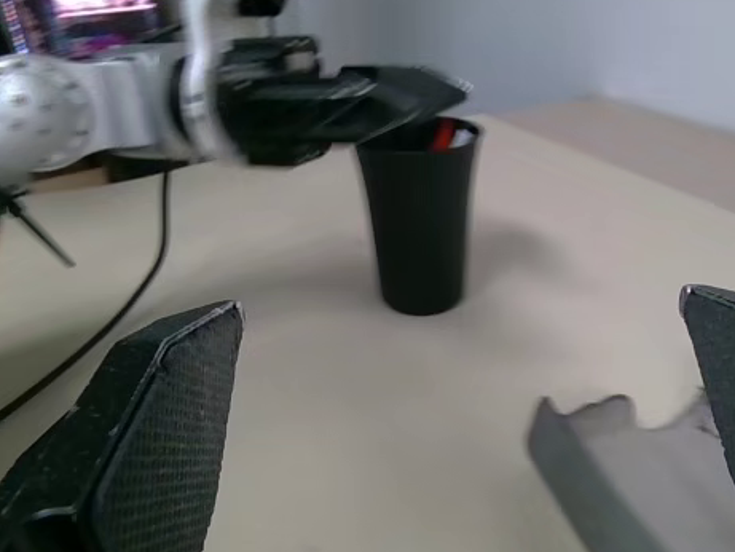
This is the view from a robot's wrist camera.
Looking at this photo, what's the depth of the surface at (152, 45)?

About 35.3 cm.

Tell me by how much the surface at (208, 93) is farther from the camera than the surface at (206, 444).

About 22.6 cm.

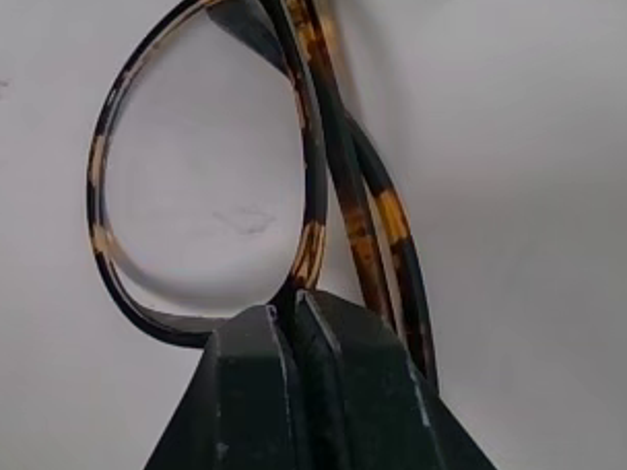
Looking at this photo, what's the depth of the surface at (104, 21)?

About 14.7 cm.

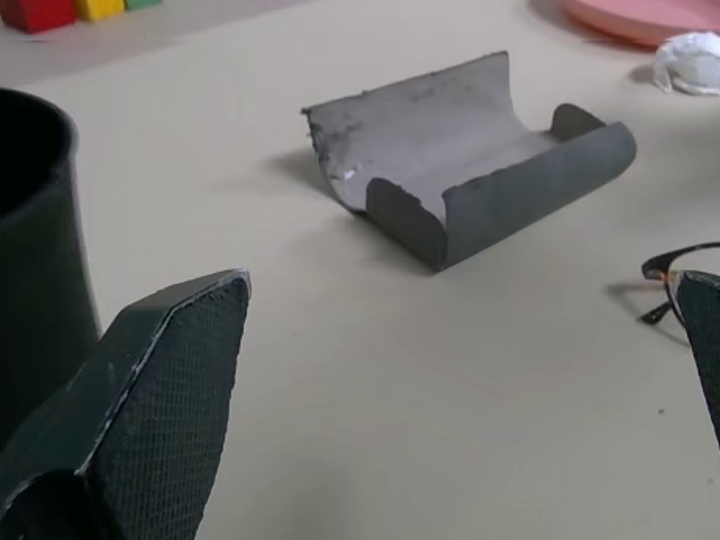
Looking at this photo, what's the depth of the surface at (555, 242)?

About 29.1 cm.

